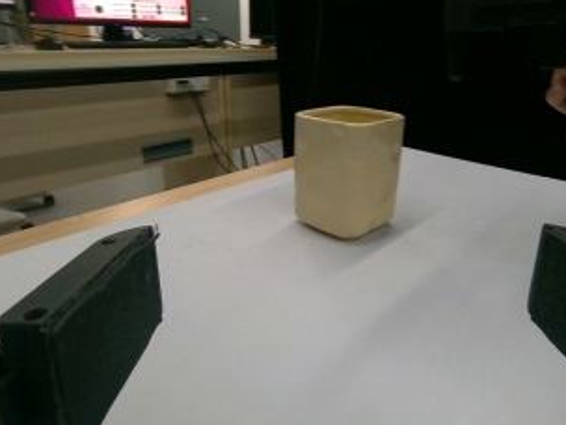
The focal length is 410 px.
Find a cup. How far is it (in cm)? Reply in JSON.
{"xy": [347, 137], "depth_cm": 33.3}
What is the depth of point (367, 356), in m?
0.242
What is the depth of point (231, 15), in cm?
317.5
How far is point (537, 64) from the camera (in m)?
0.289
